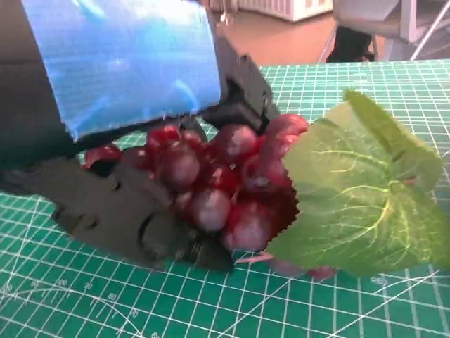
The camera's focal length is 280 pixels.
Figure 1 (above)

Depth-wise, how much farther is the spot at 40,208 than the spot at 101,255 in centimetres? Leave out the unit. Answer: 3.6
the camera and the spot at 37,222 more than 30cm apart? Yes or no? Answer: no
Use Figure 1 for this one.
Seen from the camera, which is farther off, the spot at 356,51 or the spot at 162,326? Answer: spot at 356,51
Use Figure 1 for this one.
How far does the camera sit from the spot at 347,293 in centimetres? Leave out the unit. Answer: 11.6
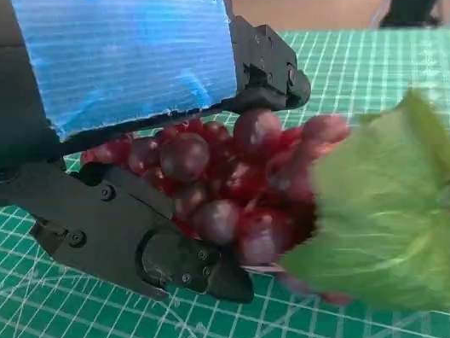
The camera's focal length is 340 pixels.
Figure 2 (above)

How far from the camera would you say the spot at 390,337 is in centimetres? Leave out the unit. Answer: 11.4
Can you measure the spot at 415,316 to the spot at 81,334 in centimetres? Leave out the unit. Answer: 13.1
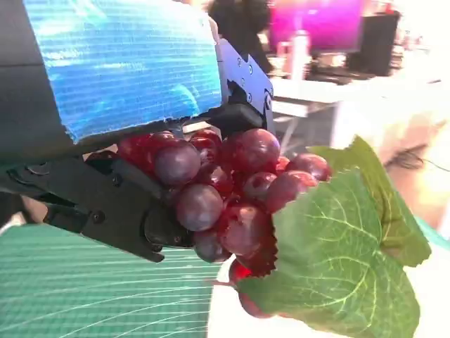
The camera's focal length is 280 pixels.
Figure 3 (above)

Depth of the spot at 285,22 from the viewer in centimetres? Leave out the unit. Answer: 174.5
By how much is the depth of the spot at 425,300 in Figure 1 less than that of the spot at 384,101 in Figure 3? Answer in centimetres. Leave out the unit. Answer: 168.6
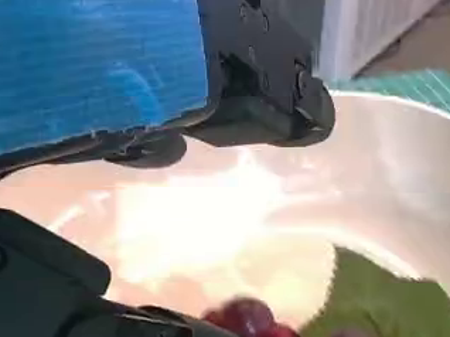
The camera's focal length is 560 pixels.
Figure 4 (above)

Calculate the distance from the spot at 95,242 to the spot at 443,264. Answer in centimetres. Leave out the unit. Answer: 15.7
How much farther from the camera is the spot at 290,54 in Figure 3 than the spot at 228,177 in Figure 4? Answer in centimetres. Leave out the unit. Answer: 124.3
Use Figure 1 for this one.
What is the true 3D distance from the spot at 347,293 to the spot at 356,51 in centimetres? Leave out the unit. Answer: 192.5
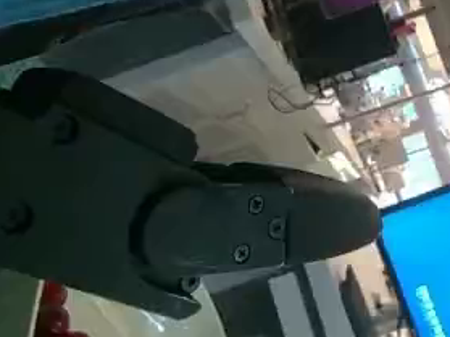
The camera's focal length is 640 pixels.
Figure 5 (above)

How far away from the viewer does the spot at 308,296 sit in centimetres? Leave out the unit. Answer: 139.0
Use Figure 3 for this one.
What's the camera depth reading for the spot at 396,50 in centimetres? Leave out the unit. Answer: 163.0
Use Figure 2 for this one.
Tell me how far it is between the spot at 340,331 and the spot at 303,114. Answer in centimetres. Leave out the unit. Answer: 14.0
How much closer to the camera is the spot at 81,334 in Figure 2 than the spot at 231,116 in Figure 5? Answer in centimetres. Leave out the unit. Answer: 229.2
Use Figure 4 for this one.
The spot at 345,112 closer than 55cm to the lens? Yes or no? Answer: yes
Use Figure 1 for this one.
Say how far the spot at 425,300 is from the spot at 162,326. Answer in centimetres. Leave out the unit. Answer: 10.8
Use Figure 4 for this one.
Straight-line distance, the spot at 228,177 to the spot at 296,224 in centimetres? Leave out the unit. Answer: 4.1
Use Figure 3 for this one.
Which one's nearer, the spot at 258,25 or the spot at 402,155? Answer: spot at 258,25
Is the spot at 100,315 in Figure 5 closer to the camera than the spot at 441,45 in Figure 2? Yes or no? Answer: no
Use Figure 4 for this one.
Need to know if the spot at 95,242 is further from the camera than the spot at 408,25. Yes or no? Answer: no
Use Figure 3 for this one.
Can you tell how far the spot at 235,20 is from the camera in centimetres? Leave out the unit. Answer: 176.3
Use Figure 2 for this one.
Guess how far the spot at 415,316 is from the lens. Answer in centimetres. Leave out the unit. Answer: 11.7
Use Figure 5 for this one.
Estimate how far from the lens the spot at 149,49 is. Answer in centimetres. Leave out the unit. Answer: 195.2
